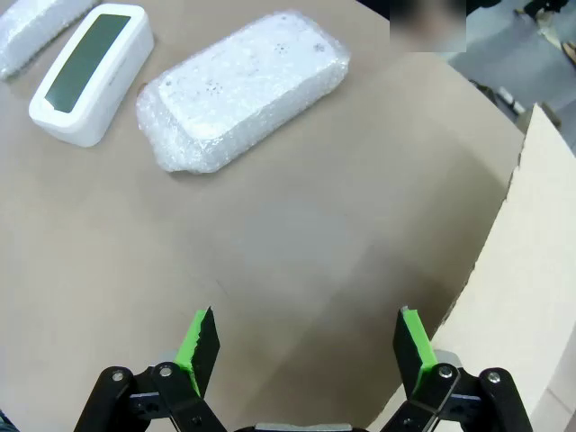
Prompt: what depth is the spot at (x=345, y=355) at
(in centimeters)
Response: The camera is 24.7 centimeters from the spot at (x=345, y=355).

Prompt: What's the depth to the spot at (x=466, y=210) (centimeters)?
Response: Maybe 28.1 centimeters.

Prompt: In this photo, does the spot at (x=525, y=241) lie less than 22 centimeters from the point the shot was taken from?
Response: Yes

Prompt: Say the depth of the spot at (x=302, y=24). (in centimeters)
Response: Looks like 23.8 centimeters.

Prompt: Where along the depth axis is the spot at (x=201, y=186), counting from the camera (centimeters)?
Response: It's roughly 25.8 centimeters from the lens.

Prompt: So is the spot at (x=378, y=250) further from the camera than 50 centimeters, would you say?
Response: No

